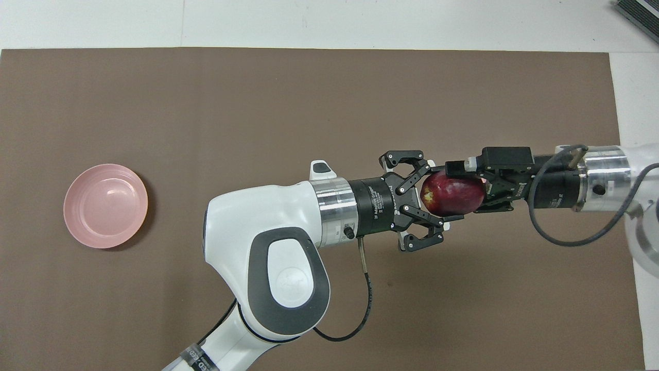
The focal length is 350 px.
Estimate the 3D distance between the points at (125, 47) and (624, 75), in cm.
131.5
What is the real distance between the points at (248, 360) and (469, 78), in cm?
83.9
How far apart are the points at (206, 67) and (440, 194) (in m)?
0.72
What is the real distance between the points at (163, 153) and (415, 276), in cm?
69.4
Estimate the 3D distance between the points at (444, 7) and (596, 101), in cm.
46.9
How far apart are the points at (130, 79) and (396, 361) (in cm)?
96.9
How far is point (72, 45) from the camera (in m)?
0.93
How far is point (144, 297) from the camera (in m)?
0.82
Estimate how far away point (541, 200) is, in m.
0.47
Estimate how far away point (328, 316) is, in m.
0.84
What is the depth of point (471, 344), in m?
0.83
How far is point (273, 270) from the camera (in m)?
0.36
